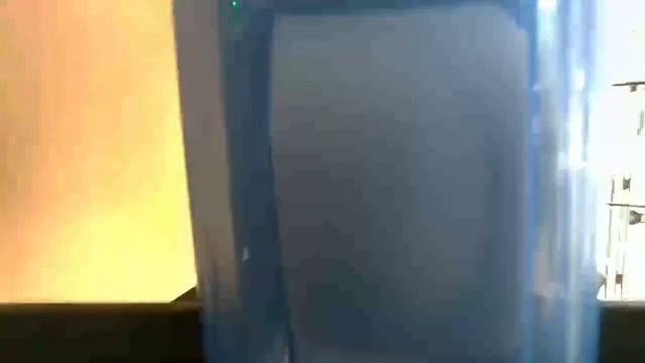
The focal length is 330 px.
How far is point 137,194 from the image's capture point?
0.603 feet

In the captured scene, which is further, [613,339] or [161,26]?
[161,26]

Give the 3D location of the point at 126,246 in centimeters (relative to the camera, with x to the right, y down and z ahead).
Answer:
(-10.9, 3.6, 18.1)

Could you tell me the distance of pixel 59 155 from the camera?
0.152 m

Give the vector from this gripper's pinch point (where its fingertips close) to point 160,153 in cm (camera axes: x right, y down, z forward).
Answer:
(-10.8, -3.6, 8.6)

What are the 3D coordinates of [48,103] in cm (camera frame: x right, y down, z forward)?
(-12.5, -3.6, 14.8)

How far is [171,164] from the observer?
7.94 inches

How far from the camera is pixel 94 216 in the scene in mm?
165

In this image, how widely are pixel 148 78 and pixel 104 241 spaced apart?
0.094 m

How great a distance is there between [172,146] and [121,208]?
0.155 ft

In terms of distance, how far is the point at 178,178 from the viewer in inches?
8.15

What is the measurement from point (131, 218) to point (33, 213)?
0.144ft

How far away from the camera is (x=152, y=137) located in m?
0.191

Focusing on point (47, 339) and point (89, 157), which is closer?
point (47, 339)

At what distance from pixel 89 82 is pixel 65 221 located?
6.9 cm

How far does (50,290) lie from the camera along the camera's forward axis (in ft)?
0.493

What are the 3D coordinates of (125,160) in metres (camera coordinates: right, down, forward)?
(-0.108, -0.012, 0.178)

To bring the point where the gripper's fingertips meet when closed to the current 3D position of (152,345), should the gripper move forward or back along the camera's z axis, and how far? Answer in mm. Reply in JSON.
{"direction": "back", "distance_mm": 74}

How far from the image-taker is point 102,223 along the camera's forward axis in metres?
0.169

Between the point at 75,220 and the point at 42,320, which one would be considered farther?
the point at 75,220

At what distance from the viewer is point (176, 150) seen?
0.672 feet

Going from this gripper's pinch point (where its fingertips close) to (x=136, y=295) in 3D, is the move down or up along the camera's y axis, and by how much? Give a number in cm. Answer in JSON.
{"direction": "down", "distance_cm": 4.7}

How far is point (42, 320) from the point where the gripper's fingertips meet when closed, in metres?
0.085

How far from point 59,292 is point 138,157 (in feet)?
0.248
